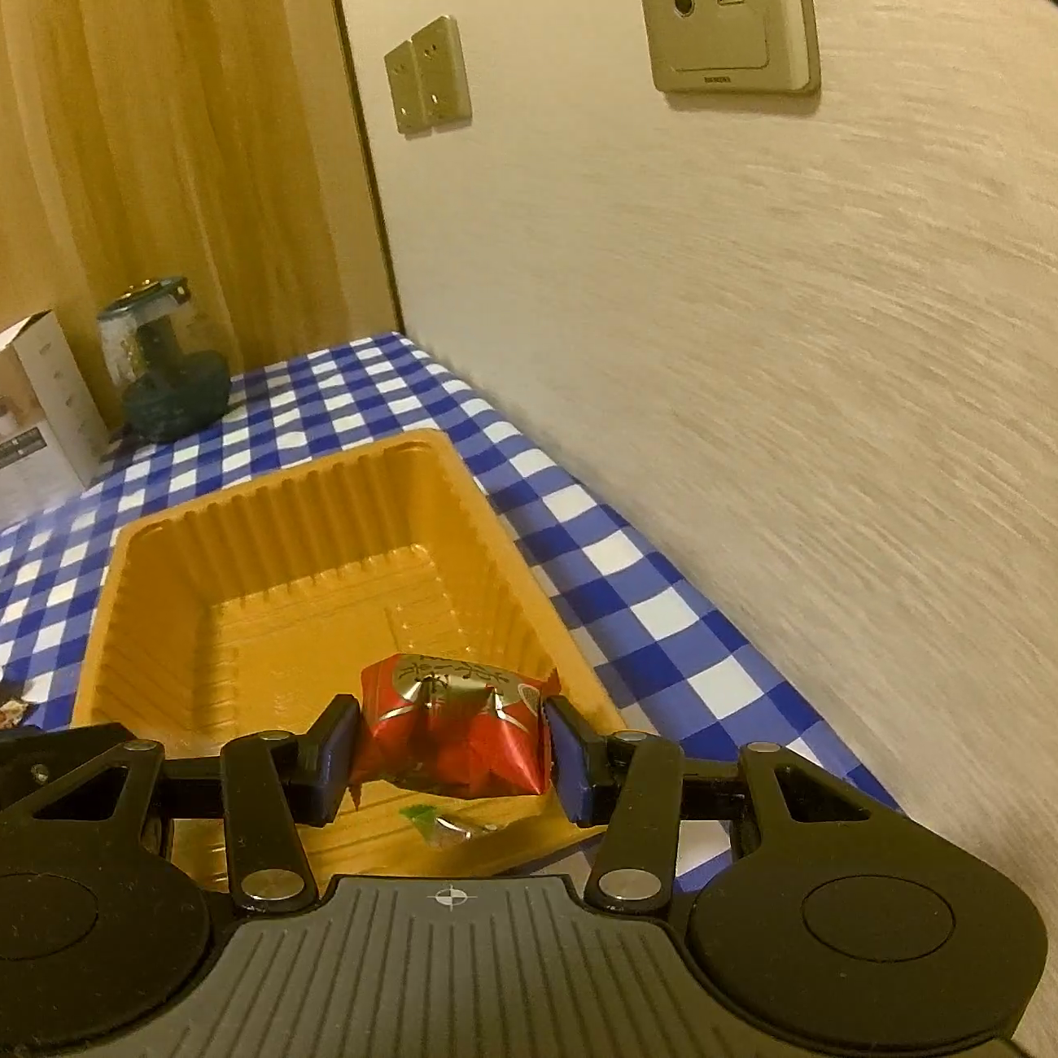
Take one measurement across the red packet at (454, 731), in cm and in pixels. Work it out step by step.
Real size ≈ 3.1 cm
Opposite edges: (448, 795), (462, 661)
Apparent size = sqrt((462 - 448)^2 + (795 - 661)^2) = 135 px
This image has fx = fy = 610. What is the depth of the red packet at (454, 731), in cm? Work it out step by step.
Depth = focal length * real size / apparent size = 610 * 3.1 / 135 = 14.0 cm
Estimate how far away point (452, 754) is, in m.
0.128
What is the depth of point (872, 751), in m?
0.208
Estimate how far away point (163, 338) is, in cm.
53.5
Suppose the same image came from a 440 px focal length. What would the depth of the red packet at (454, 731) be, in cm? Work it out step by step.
Depth = focal length * real size / apparent size = 440 * 3.1 / 135 = 10.1 cm
